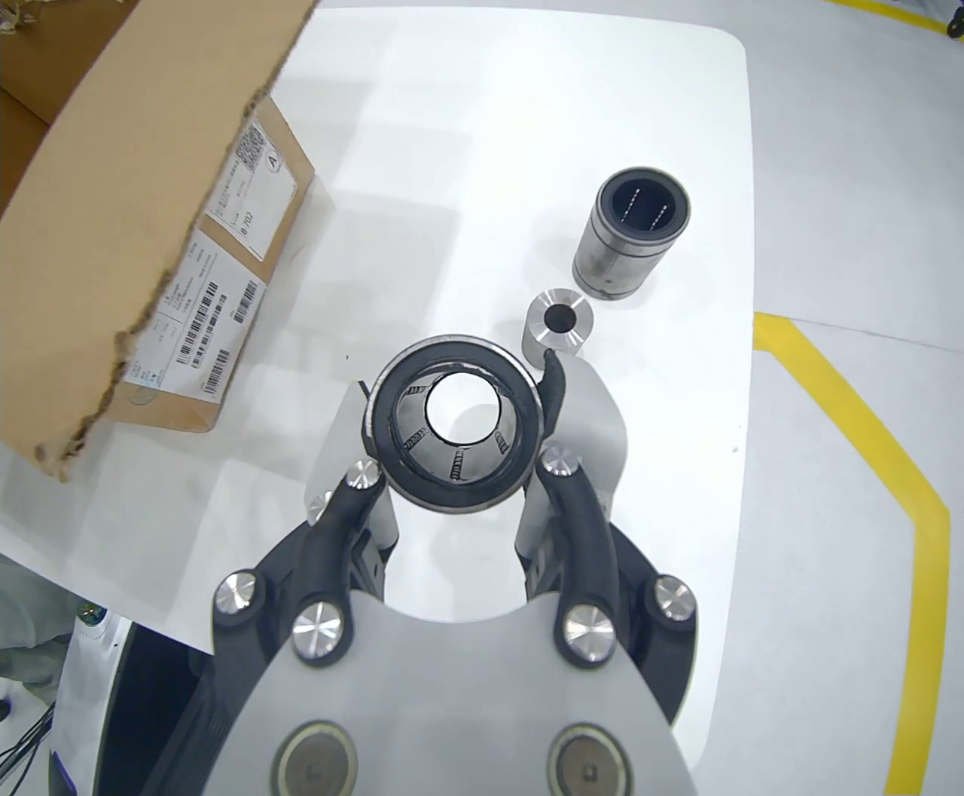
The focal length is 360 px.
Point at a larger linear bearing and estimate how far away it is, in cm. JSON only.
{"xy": [630, 231], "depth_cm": 18.9}
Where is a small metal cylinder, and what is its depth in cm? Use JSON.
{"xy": [557, 325], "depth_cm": 21.2}
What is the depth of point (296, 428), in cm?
25.7
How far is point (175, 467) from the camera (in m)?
0.259
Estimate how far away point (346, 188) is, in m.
0.297
